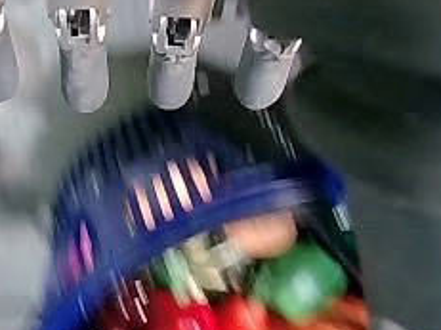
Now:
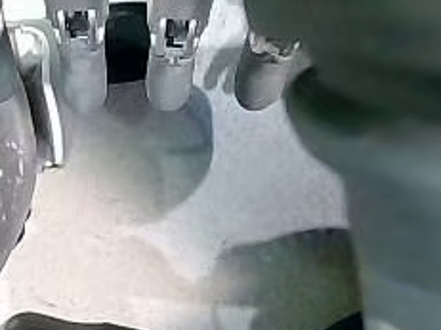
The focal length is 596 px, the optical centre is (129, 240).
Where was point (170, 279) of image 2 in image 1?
out of view
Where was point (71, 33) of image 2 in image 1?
on the gripper
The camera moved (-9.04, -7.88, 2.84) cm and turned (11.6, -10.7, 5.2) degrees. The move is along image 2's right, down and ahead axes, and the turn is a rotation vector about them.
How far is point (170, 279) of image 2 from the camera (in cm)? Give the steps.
Match in image 1: out of view, so can't triangulate
Estimated depth ≈ 67.0 cm
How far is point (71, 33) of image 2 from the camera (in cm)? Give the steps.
Match in image 1: it moves with the camera, so can't triangulate
Estimated depth ≈ 15.2 cm
